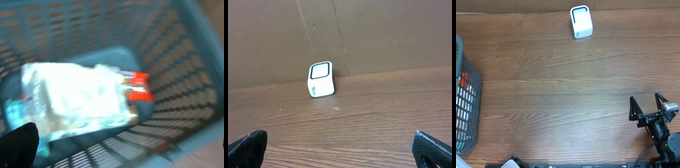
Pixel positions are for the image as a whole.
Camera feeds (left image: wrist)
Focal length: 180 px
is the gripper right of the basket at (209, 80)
no
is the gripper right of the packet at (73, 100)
yes
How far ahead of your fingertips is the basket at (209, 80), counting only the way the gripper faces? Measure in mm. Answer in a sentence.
Moving straight along its axis, the tool tip reaches the level of the basket at (209, 80) after 209 millimetres.
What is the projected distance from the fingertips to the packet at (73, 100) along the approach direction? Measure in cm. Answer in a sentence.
In the gripper's forward direction, the gap from the tips to the packet at (73, 100) measures 26.6 centimetres.
